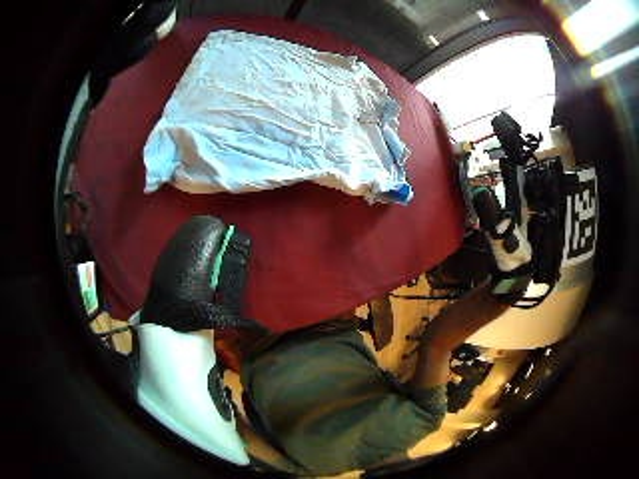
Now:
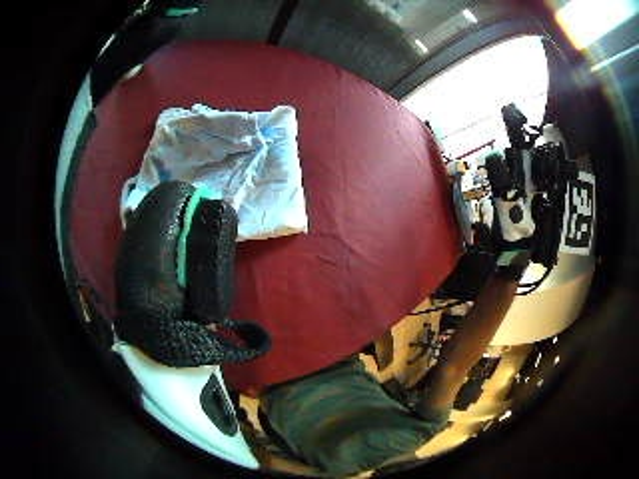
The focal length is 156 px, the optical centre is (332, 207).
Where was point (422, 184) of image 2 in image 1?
[427, 150]
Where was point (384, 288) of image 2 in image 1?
[389, 237]
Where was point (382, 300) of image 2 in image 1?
[387, 250]
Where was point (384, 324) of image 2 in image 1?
[389, 282]
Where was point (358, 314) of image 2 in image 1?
[360, 259]
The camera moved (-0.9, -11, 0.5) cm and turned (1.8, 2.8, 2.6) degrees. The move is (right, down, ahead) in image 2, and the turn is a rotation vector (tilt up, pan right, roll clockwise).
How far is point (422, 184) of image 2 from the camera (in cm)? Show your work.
Same point in image 1: (427, 150)
Lens distortion: too large to triangulate
Estimated depth ≈ 43.4 cm
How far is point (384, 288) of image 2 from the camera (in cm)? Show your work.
Same point in image 1: (389, 237)
Lens distortion: too large to triangulate
Estimated depth ≈ 29.9 cm
